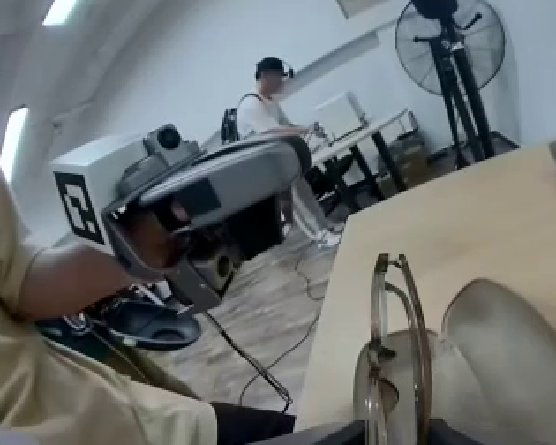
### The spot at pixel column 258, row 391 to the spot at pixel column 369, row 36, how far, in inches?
137.9 in

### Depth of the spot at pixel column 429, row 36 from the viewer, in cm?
84.8 cm

